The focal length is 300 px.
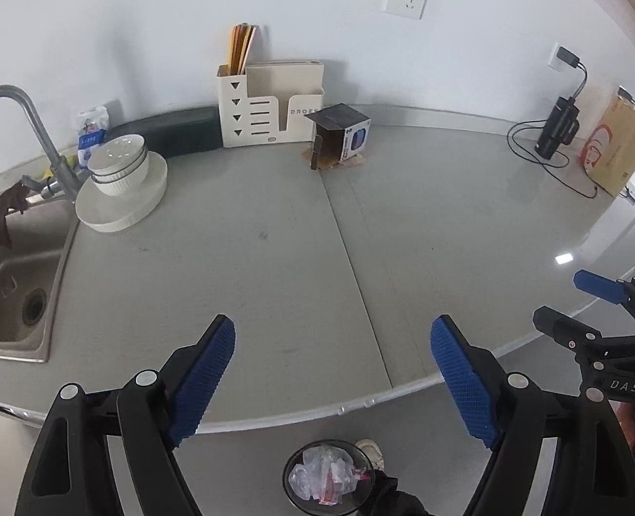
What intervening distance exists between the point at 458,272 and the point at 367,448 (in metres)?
0.809

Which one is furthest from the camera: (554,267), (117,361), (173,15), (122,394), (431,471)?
(431,471)

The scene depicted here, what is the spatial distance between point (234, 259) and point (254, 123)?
295 mm

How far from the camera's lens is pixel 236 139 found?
0.570 meters

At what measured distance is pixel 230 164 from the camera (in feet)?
1.811

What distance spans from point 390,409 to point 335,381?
2.703 ft

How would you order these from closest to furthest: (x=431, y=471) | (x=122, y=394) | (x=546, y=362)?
(x=122, y=394) < (x=431, y=471) < (x=546, y=362)

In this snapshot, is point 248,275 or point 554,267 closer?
point 248,275

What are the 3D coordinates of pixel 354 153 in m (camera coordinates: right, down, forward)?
(0.073, -0.212, 0.576)

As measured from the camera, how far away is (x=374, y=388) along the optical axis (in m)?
0.338

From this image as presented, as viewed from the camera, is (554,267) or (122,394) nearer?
(122,394)

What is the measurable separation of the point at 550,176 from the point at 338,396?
86.5 centimetres

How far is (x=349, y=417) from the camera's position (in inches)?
38.60

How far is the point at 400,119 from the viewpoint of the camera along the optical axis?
0.690 metres

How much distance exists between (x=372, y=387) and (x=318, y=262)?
19.5cm

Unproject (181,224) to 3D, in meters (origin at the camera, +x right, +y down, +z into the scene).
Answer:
(-0.227, -0.054, 0.459)

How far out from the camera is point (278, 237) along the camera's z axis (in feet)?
1.505

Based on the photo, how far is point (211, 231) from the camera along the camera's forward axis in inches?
17.91

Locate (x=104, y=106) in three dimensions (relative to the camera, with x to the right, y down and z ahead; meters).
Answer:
(-0.479, -0.325, 0.474)

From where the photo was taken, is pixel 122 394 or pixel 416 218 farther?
pixel 416 218

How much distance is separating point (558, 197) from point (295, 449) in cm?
116.3

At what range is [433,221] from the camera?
51.0 cm

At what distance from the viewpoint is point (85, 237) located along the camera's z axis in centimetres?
42.5
